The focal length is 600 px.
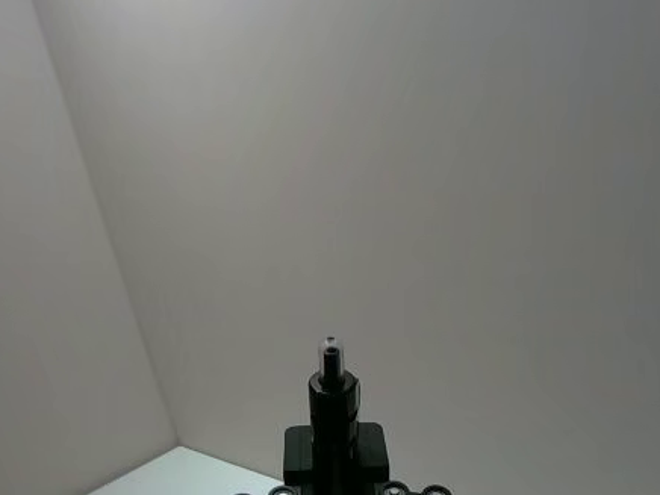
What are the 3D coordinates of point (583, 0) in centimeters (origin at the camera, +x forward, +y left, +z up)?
(35.0, -14.7, 14.3)

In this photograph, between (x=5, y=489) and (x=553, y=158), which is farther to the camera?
(x=5, y=489)

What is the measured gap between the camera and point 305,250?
0.608 metres

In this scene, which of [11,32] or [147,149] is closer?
[147,149]

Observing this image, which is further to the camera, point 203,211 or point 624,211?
point 203,211

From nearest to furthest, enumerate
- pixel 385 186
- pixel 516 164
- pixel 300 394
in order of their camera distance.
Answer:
pixel 516 164
pixel 385 186
pixel 300 394

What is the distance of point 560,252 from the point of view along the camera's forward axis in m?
0.407

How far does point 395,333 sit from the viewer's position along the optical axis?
0.548 m

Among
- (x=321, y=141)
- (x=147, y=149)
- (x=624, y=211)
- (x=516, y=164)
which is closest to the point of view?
(x=624, y=211)

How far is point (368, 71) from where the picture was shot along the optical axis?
18.95 inches

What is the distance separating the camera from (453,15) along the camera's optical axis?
0.413 m

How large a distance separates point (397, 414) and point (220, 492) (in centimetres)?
34.5

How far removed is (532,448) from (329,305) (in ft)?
0.765

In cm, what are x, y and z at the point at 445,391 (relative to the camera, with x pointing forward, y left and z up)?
(52.5, -10.2, -12.7)

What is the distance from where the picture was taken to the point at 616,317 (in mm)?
391

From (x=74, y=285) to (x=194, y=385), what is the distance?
0.244 meters

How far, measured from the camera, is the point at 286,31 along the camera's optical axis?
1.748ft

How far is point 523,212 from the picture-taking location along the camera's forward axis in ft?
1.373

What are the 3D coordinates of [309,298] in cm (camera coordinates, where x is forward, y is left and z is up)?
(62.5, 2.1, -5.4)

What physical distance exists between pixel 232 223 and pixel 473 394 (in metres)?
0.335

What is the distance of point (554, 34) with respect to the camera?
1.207 feet

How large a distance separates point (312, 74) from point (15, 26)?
59.1 cm

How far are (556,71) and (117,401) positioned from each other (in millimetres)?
841
